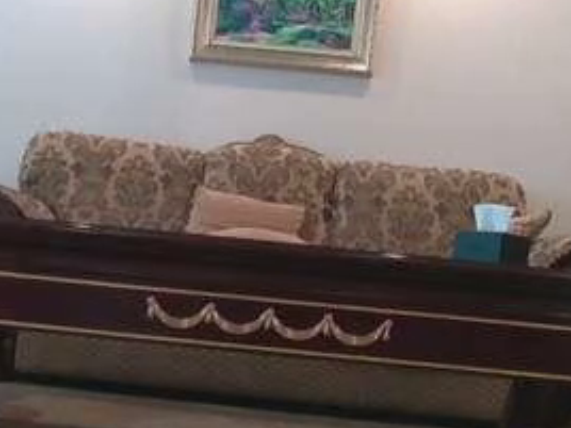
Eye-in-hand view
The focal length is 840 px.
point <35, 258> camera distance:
1519 mm.
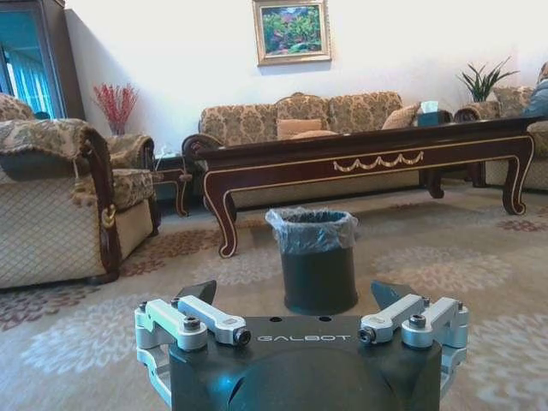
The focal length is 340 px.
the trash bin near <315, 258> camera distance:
936 mm.
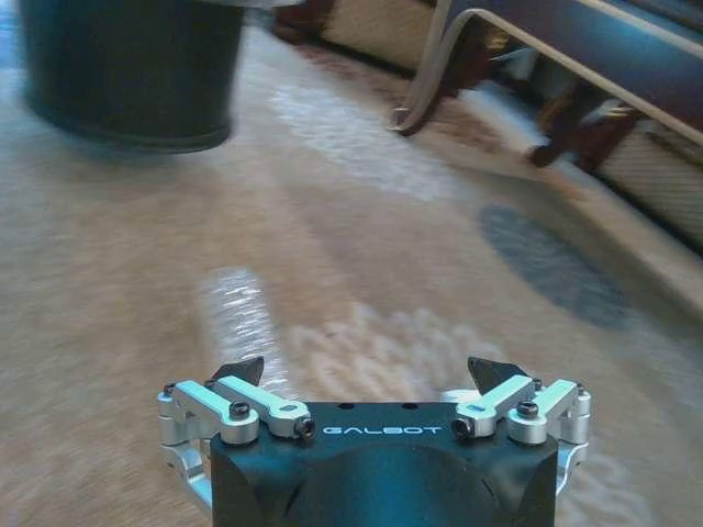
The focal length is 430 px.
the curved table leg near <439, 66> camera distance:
978 mm.
